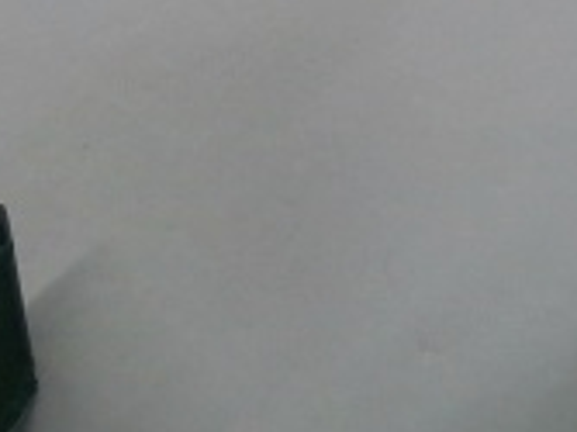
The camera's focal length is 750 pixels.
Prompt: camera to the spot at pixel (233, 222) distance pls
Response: ~10.6 centimetres

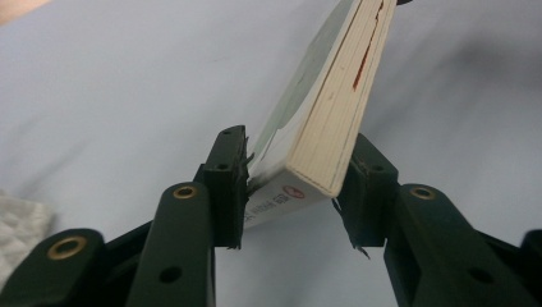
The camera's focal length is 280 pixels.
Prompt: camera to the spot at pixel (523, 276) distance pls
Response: ~6.3 centimetres

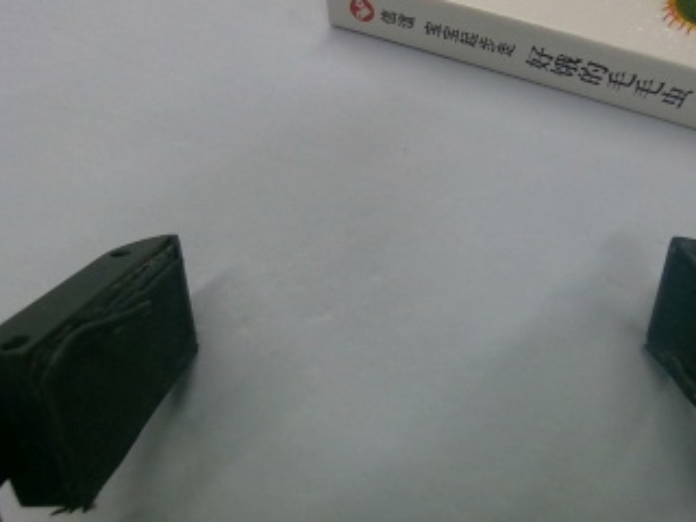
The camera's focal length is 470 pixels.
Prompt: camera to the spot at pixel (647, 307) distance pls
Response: ~9.5 centimetres

